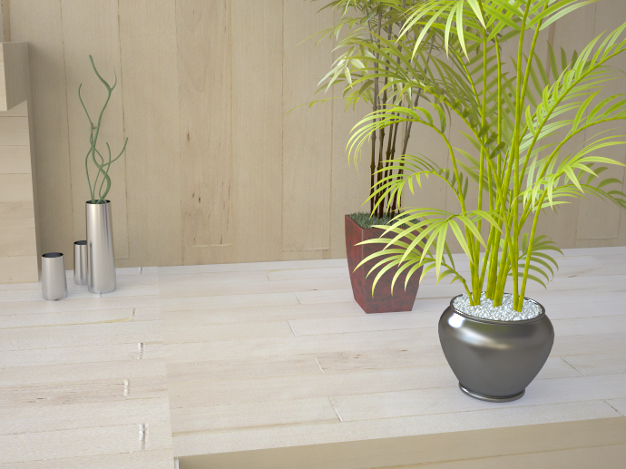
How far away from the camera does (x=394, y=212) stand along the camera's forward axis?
2.35 m

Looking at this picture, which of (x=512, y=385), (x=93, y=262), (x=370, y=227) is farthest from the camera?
(x=93, y=262)

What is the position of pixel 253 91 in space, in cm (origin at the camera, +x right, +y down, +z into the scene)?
(-21, -50, 278)

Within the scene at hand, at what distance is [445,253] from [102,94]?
139 cm

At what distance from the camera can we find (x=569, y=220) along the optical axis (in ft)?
10.3

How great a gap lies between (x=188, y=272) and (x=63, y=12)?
3.12ft

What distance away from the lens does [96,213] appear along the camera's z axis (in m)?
2.48

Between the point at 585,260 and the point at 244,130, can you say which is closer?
the point at 244,130

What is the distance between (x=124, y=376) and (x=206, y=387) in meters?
0.21

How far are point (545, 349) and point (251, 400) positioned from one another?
0.66m

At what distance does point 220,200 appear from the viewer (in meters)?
2.84

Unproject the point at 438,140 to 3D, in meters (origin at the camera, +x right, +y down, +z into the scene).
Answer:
(0.46, -0.35, 2.96)

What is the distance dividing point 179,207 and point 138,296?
16.5 inches

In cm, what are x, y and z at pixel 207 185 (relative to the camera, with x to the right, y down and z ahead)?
(-37, -17, 282)

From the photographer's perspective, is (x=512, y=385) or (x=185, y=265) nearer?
(x=512, y=385)

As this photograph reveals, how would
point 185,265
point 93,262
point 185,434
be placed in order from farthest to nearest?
point 185,265
point 93,262
point 185,434

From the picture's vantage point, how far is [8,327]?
7.35 feet

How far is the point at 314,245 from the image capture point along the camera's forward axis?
295 cm

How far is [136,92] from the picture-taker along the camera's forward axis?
8.84 feet

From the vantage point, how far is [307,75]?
280 centimetres

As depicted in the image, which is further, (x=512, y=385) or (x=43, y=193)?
(x=43, y=193)

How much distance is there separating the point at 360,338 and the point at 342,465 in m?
0.58

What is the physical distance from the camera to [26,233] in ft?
8.52
